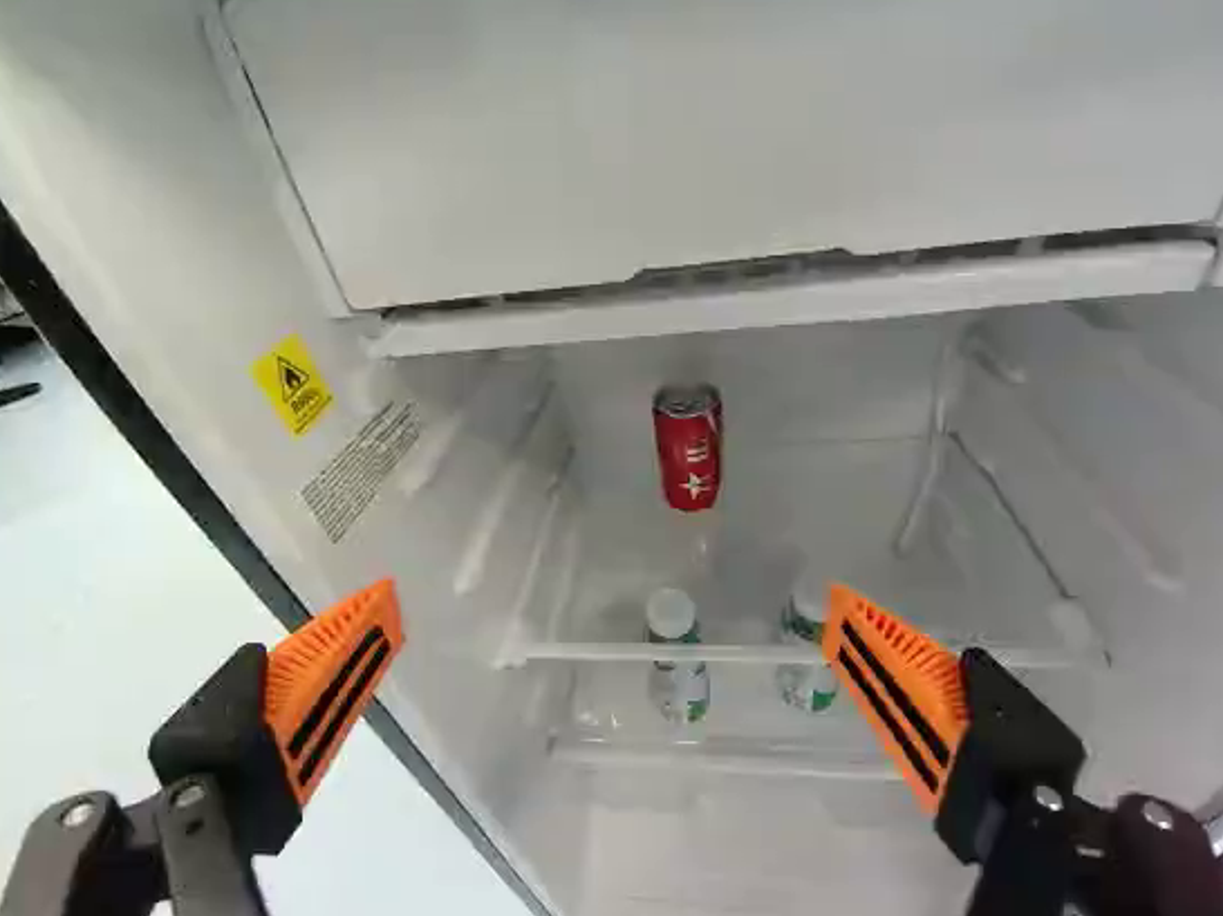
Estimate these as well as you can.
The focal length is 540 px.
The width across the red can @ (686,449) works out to 5.2 cm.
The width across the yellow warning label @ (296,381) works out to 2.3 cm.
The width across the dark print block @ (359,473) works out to 2.8 cm.
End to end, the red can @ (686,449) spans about 10.7 cm.
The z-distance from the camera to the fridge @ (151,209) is 16.1 cm.
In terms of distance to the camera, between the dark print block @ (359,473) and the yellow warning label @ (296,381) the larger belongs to the dark print block.
